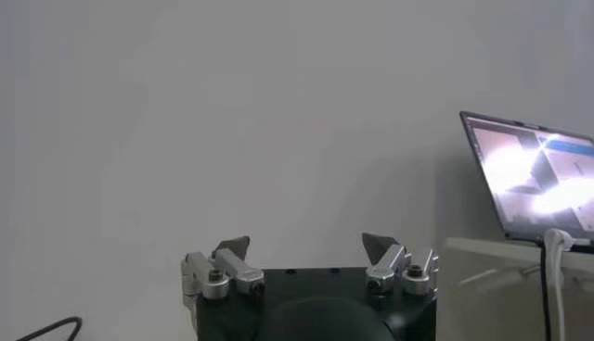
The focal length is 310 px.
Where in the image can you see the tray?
Not in view.
